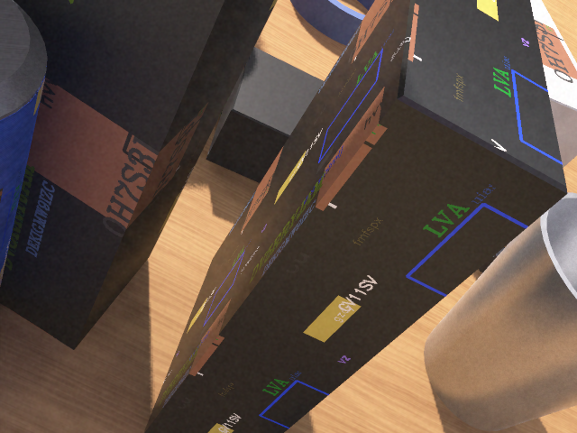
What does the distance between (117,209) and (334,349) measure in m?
0.072

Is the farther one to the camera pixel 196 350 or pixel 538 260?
pixel 538 260

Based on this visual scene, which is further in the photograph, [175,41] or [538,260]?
[538,260]

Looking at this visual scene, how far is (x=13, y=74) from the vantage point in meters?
0.121

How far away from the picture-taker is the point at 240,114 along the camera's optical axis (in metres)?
0.302

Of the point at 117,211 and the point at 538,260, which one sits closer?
the point at 117,211

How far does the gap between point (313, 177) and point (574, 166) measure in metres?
0.436

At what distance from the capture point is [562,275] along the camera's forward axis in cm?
22.9

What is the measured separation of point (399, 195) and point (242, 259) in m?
0.081

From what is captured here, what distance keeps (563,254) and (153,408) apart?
20.1 centimetres

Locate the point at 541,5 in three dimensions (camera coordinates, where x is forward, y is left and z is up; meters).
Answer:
(0.436, -0.179, 0.149)

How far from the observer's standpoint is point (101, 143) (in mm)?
162

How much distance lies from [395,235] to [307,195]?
0.079ft

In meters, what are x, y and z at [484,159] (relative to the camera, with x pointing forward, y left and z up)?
(0.115, -0.036, 0.011)

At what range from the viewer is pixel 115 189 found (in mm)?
170

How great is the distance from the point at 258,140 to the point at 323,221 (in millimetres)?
184

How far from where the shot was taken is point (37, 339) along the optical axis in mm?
229

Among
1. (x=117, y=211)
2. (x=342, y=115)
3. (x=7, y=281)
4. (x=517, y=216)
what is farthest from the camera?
(x=7, y=281)

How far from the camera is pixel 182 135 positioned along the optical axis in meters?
0.172

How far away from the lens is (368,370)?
28.9 centimetres

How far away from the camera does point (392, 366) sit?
297 millimetres

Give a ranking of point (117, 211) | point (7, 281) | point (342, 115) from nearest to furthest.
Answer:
point (342, 115), point (117, 211), point (7, 281)

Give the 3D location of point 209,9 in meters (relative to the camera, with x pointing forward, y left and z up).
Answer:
(0.127, 0.016, 0.043)
